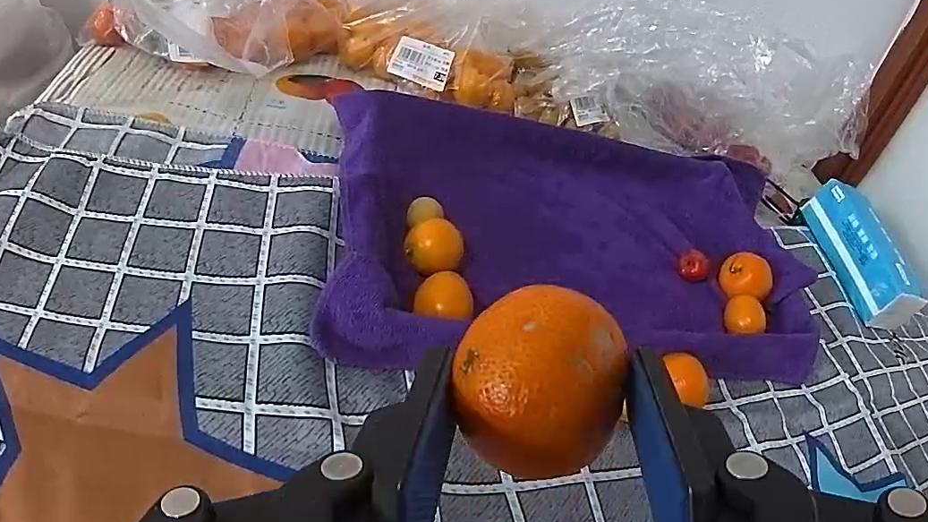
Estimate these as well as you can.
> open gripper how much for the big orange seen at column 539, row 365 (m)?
The big orange seen at column 539, row 365: about 0.034 m.
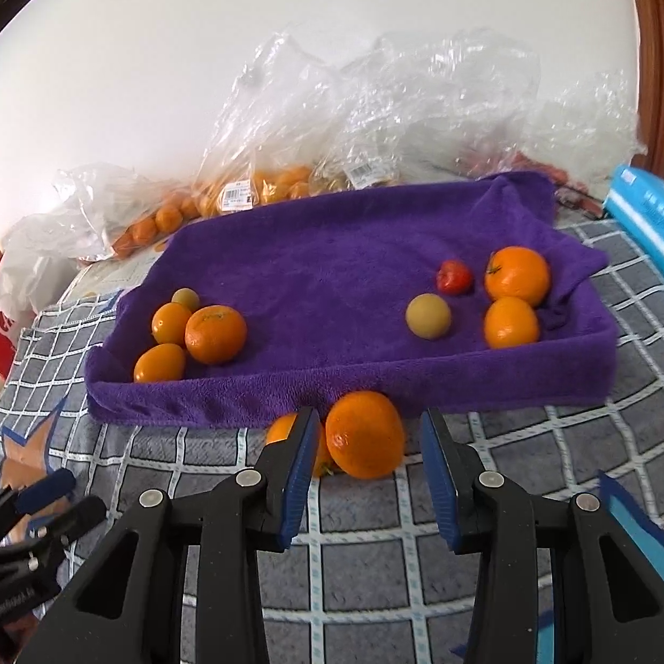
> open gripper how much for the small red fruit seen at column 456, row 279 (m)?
The small red fruit seen at column 456, row 279: about 0.025 m.
